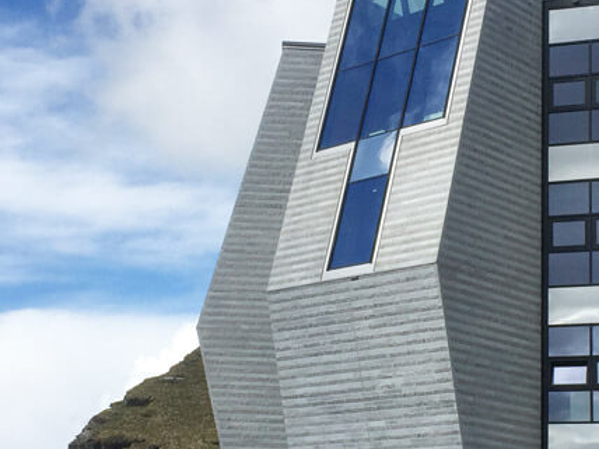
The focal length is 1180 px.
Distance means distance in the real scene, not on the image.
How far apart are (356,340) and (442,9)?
8.45 metres

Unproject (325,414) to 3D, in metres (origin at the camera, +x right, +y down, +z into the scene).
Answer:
(0.58, 4.23, 25.91)

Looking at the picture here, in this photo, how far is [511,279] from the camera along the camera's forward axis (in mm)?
25908

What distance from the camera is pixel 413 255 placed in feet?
80.3

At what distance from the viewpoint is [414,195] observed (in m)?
25.5

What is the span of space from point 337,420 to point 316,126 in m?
7.46

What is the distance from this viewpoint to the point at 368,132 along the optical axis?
2759 centimetres

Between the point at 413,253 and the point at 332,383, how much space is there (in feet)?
11.8

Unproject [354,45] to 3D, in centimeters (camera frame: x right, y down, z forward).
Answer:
(140, -445, 2976)

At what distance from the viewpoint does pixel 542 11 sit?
28.8 m

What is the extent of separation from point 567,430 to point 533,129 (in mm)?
7141

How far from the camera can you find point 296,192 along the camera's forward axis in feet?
92.7

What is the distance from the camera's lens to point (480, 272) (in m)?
25.1

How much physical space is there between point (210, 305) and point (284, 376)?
448 cm

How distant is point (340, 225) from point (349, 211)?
0.37 meters

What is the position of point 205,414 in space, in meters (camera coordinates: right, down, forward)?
(-5.59, 11.32, 69.76)

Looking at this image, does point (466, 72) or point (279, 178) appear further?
point (279, 178)

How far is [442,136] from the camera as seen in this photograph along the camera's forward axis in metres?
25.9

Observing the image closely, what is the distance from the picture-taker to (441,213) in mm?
24711
